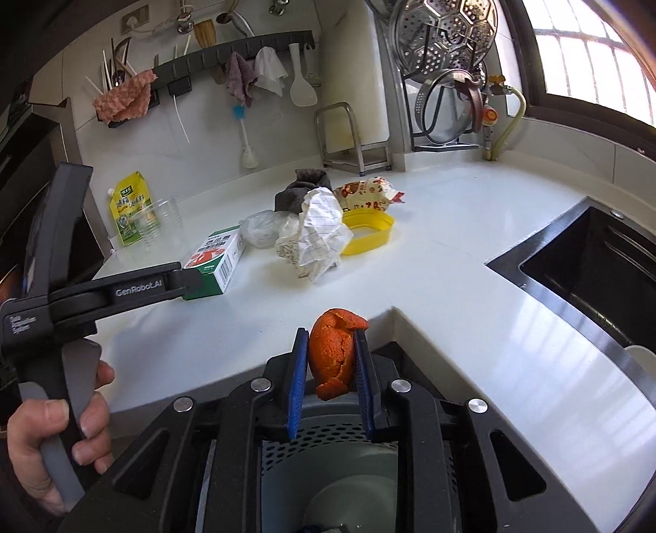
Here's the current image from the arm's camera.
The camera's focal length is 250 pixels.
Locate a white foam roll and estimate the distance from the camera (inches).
No white foam roll in view, so I can't say.
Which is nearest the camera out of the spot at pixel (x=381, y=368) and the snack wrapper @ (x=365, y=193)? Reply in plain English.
the spot at pixel (x=381, y=368)
